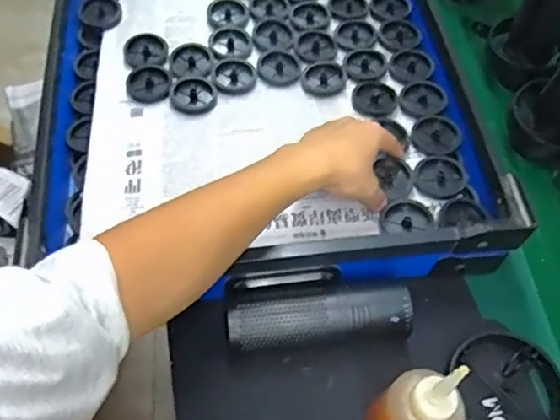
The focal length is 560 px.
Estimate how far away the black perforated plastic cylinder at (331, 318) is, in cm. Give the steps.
Endpoints: (226, 327), (413, 308)
True size ≈ 17.1 cm
Size in pixels = √((413 − 226)² + (327 − 308)²) = 188 px
Distance = focal length × true size ÷ size in pixels = 560 × 17.1 ÷ 188 = 50.9 cm
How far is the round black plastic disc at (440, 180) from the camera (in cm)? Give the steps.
Endpoints: (413, 178), (466, 178)
True size ≈ 5.6 cm
Size in pixels = 466 − 413 = 53 px
Distance = focal length × true size ÷ size in pixels = 560 × 5.6 ÷ 53 = 59.2 cm
